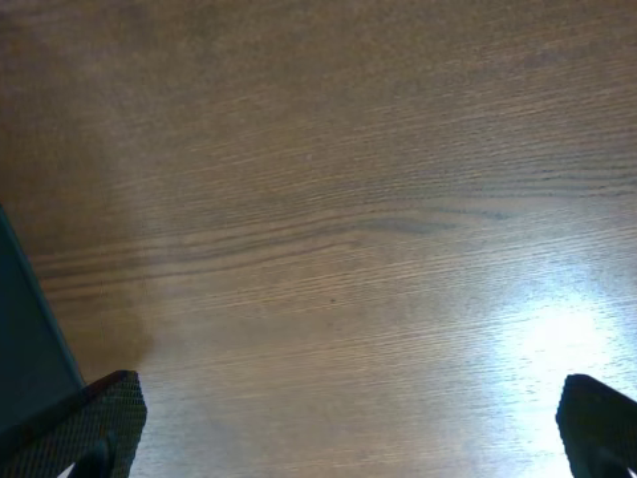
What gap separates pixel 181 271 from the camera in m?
0.30

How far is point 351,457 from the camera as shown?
13.33 inches

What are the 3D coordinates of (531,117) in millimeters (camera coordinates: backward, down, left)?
(-248, -73, -128)

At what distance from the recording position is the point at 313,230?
0.933ft

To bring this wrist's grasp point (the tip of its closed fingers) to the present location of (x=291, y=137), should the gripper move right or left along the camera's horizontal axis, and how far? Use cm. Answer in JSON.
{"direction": "left", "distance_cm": 2.3}

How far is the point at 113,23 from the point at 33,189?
12.1cm

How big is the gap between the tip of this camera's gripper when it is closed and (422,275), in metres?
0.20

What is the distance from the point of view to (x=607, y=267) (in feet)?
0.89

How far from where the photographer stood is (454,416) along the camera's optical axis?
31.7 centimetres

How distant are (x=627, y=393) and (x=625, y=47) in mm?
237

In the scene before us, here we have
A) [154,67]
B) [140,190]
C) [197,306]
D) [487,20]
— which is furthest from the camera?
[197,306]

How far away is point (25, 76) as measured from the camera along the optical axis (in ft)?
0.90

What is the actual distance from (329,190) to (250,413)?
0.18 m

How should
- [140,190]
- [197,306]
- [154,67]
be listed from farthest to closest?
[197,306] > [140,190] > [154,67]

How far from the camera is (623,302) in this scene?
276 mm

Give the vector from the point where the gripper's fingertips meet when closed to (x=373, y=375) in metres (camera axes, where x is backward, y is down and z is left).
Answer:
(-0.219, 0.065, -0.034)

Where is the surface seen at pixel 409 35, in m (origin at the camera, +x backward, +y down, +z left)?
(-0.242, -0.117, -0.052)

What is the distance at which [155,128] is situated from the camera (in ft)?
0.90

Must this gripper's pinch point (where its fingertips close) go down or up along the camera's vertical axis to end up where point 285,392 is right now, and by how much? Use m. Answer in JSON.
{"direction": "down", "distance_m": 0.080}

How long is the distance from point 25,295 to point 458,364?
30.6cm

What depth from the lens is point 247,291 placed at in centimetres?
30.3

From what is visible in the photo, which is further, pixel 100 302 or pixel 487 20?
pixel 100 302

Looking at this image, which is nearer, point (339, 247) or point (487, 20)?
point (487, 20)

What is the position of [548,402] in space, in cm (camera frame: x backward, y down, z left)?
(-30.5, 12.1, -17.0)

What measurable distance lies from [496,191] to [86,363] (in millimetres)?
320

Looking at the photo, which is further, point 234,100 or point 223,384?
point 223,384

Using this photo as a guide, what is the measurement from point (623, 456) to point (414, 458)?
0.30 metres
